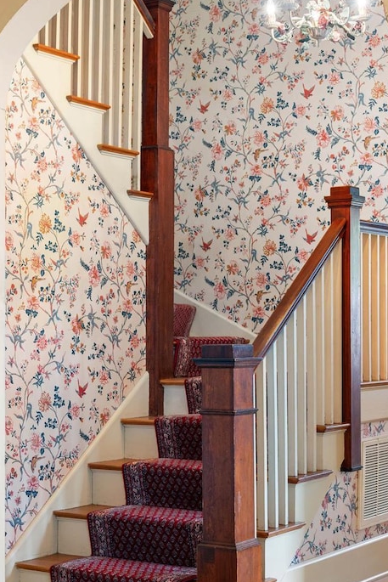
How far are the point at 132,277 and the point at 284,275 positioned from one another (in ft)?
4.95

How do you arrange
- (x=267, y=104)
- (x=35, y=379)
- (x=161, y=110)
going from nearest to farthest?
1. (x=35, y=379)
2. (x=161, y=110)
3. (x=267, y=104)

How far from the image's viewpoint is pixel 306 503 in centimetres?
439

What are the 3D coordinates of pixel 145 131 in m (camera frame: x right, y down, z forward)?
(-0.27, -0.89, 5.37)

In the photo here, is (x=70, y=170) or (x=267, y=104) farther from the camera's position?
(x=267, y=104)

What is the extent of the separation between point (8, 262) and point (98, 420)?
101 centimetres

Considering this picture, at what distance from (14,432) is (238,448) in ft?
3.68

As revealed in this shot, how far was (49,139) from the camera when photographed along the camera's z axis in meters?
4.52

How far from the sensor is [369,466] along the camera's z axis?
4.98 m

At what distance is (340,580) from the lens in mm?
4592

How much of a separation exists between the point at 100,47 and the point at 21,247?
1.24 metres

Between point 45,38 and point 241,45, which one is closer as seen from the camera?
point 45,38

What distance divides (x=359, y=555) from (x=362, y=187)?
2.32 meters

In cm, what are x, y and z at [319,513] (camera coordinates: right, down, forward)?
(59, 105, 452)

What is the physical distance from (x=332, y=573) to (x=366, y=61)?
10.4 feet

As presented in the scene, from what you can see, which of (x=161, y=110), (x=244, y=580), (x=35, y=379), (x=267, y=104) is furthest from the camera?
(x=267, y=104)

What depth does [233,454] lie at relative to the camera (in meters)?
3.74

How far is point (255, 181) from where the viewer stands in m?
6.40

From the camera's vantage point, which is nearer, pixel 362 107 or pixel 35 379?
pixel 35 379

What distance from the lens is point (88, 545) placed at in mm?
4444

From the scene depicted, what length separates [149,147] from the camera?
534 cm

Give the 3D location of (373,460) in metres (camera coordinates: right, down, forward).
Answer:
(0.94, 0.89, 5.02)

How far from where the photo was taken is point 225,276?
6.49m
